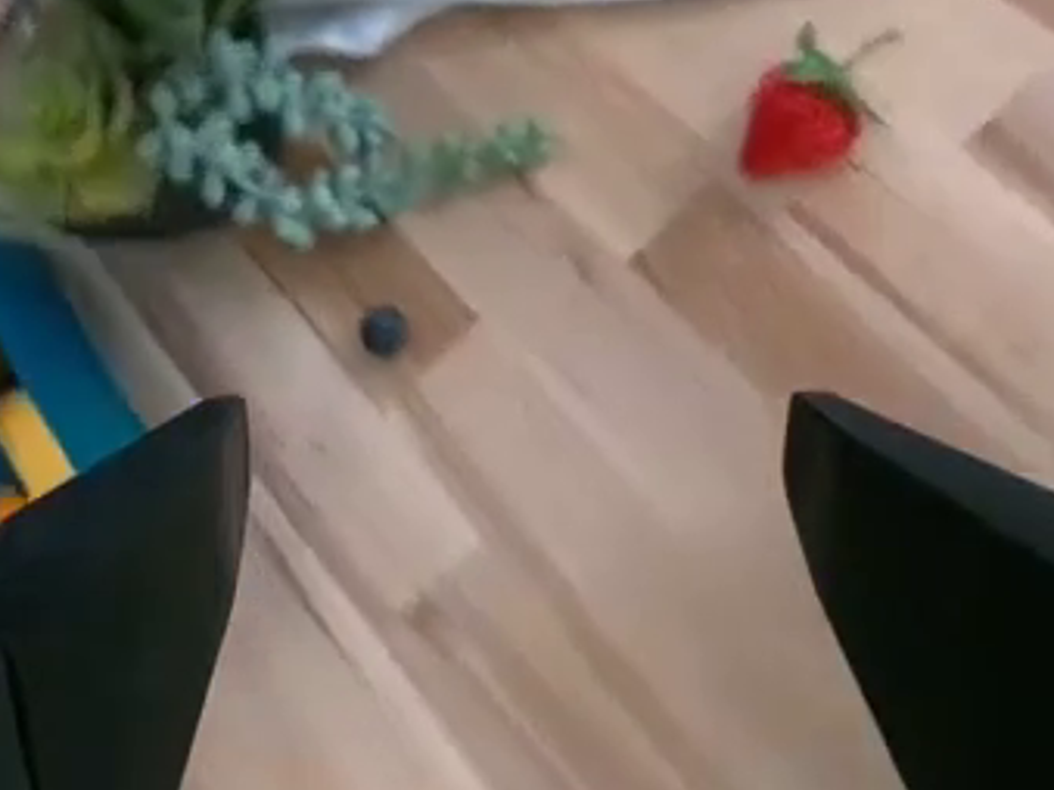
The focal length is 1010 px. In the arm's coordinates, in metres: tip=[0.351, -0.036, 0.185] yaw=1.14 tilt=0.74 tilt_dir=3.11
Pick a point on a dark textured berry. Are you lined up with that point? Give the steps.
Dark textured berry: pixel (383, 328)
Going straight down, the gripper lands at: (705, 530)
Error right in the image: about -0.092 m
Error up in the image: about 0.062 m
Image right, in the arm's axes = (cos(yaw), sin(yaw)) = (cos(1.14), sin(1.14)) = (0.418, 0.909)
Image up, in the arm's axes = (-sin(yaw), cos(yaw)) = (-0.909, 0.418)
Move = error right * image right + error up * image up = -0.092 * (0.418, 0.909) + 0.062 * (-0.909, 0.418) = (-0.095, -0.058) m
New position = tip + move = (0.351, -0.036) + (-0.095, -0.058) = (0.256, -0.094) m
Distance to move = sqrt((-0.095)^2 + (-0.058)^2) = 0.111 m
Lined up (within 0.02 m)? 0.111 >= 0.02, so no
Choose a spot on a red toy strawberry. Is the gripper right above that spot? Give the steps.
Red toy strawberry: pixel (803, 125)
Going straight down, the gripper lands at: (705, 530)
Error right in the image: about 0.038 m
Error up in the image: about 0.107 m
Image right, in the arm's axes = (cos(yaw), sin(yaw)) = (cos(1.14), sin(1.14)) = (0.418, 0.909)
Image up, in the arm's axes = (-sin(yaw), cos(yaw)) = (-0.909, 0.418)
Move = error right * image right + error up * image up = 0.038 * (0.418, 0.909) + 0.107 * (-0.909, 0.418) = (-0.081, 0.079) m
New position = tip + move = (0.351, -0.036) + (-0.081, 0.079) = (0.270, 0.043) m
Distance to move = sqrt((-0.081)^2 + 0.079^2) = 0.113 m
Lined up (within 0.02 m)? 0.113 >= 0.02, so no
